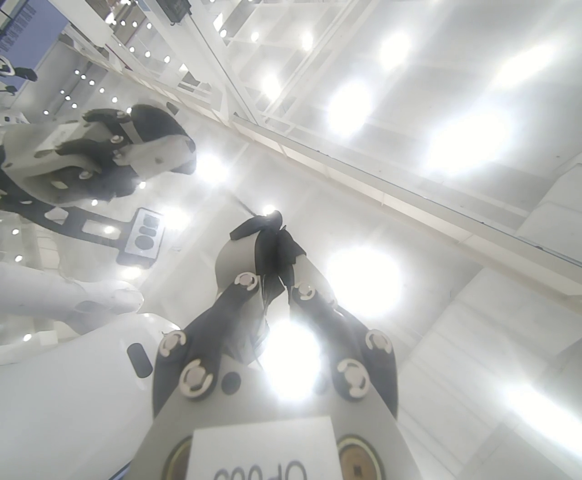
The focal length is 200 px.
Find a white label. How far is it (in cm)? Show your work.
Location: (300, 449)
Opposite edges: (191, 448), (336, 448)
Span in the image = 336 - 191 = 145 px
True span ≈ 3.5 cm
Distance = focal length · true span / span in the image = 200 · 3.5 / 145 = 4.8 cm
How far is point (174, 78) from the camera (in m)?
5.08
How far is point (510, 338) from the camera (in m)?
1.87
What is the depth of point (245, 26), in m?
4.44
